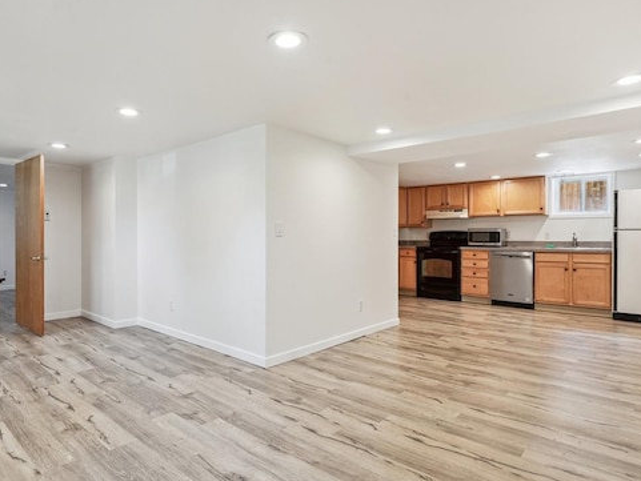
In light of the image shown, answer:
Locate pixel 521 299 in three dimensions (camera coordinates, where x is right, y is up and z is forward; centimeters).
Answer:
(316, -93, 644)

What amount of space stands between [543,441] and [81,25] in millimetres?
3220

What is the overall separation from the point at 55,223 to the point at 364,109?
4690 mm

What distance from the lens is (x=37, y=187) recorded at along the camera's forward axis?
431cm

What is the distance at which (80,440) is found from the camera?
2146 mm

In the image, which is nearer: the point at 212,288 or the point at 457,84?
the point at 457,84

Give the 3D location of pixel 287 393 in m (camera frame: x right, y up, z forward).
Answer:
(-0.25, -1.13, 2.88)

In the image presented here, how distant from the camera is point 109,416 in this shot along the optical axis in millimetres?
2444

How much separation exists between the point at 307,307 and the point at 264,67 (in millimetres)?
2294

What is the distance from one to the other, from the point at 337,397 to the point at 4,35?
2874 millimetres

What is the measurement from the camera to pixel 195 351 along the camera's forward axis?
3881 millimetres

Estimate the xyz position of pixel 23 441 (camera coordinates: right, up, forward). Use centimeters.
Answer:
(-168, -113, 211)

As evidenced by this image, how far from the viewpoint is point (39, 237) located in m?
4.31

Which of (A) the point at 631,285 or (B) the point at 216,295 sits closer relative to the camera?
(B) the point at 216,295

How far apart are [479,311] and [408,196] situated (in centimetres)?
271

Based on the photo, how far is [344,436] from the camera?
2290 millimetres

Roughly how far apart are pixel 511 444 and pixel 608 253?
4713 millimetres

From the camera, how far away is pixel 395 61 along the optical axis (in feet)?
7.42

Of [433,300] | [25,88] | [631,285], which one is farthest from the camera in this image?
[433,300]

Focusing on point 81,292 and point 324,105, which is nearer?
point 324,105

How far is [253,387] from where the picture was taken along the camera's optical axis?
2987mm

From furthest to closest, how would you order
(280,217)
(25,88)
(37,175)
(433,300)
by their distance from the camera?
(433,300), (37,175), (280,217), (25,88)

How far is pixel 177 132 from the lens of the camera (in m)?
3.69
